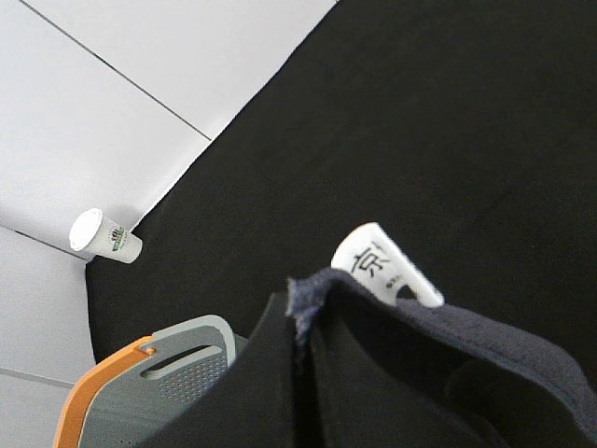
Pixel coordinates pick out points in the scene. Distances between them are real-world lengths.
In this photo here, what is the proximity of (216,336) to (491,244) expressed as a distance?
0.989 ft

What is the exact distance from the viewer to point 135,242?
972 mm

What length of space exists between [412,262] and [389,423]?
49.9 centimetres

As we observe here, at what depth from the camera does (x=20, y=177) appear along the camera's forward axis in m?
0.919

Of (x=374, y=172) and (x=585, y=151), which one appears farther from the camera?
(x=374, y=172)

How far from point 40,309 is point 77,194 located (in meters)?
0.262

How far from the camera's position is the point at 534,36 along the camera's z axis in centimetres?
58.8

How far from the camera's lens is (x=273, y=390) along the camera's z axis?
0.242 ft

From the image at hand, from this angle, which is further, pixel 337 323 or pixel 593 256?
pixel 593 256

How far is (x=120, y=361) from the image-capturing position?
1.624 ft

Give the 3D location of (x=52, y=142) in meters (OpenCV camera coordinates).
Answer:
(-0.475, -0.119, 0.905)

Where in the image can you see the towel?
(486, 344)

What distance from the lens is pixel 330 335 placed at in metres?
0.093

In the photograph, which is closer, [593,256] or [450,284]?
[593,256]

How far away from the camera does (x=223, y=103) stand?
0.991 metres

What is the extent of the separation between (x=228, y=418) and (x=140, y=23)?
35.58 inches

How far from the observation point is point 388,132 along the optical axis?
2.212ft

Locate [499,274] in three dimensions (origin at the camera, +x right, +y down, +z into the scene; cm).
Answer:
(20.8, 7.3, 47.5)
